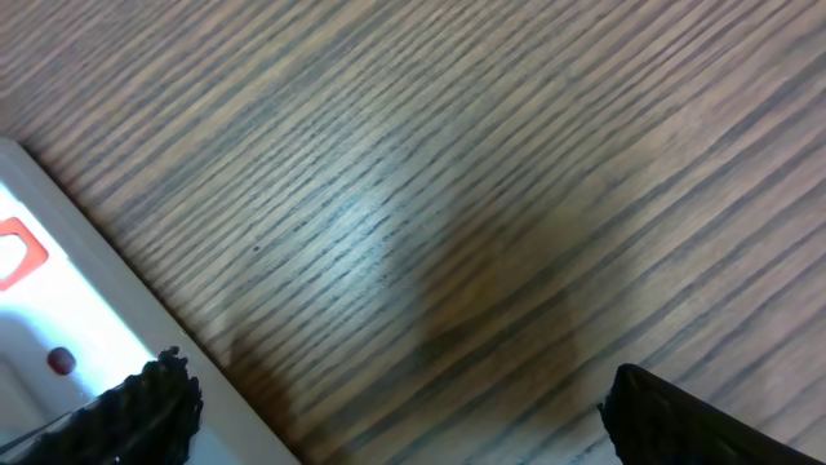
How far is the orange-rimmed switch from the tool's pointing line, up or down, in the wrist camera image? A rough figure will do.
0.02 metres up
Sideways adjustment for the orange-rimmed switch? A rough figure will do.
0.09 metres to the left
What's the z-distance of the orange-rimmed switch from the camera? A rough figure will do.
0.10 metres
